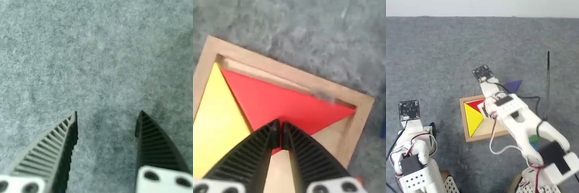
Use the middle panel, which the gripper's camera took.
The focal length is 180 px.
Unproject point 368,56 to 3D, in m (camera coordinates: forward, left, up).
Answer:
(0.134, -0.057, 0.030)

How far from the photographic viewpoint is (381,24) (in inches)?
5.21

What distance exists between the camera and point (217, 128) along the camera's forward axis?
134mm

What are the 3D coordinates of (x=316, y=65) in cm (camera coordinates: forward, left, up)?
(13.6, -2.0, 2.3)

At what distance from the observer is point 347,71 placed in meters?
0.135

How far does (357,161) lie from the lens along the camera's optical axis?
5.54 inches

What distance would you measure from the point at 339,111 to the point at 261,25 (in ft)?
0.276

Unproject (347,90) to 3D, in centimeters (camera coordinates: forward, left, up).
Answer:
(12.9, -4.1, 0.4)

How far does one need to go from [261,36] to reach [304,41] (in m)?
0.032

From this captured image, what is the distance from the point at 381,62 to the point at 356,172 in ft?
0.277

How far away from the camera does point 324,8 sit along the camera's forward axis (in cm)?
13.3

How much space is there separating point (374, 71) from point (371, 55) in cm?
1.2

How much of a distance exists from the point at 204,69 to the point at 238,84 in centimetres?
2.7

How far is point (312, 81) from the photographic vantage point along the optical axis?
0.129 m

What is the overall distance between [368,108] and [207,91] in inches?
4.55

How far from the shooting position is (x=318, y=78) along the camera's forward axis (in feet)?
0.422

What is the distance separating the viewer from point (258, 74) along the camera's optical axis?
0.444 ft

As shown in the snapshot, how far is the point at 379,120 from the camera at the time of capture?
0.137 metres
